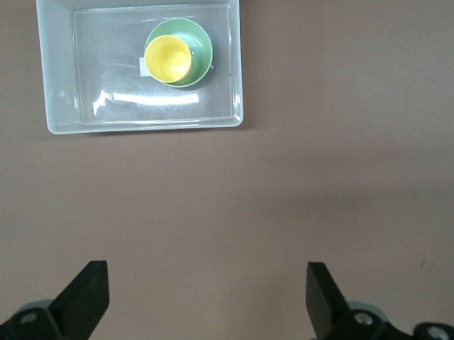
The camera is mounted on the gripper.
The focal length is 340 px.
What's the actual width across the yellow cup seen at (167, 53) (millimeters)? 75 millimeters.
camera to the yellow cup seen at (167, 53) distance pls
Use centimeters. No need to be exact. 56 centimeters.
